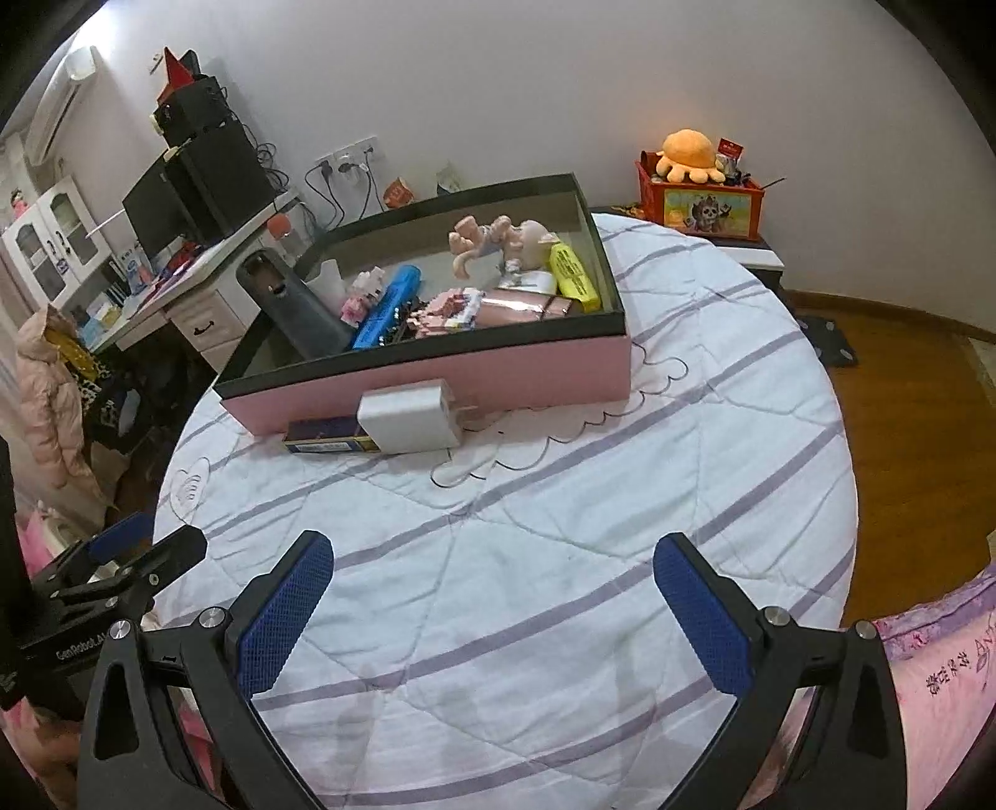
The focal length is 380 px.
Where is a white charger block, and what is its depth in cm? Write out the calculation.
Location: (413, 417)
Endpoints: (402, 385), (414, 452)
Size in pixels = sqrt((414 - 402)**2 + (452 - 385)**2) = 68 px
Physical size ~ 3.9 cm
Depth = focal length * physical size / size in pixels = 380 * 3.9 / 68 = 21.8 cm
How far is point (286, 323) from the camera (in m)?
0.276
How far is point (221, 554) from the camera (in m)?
0.208
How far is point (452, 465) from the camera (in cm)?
21.0
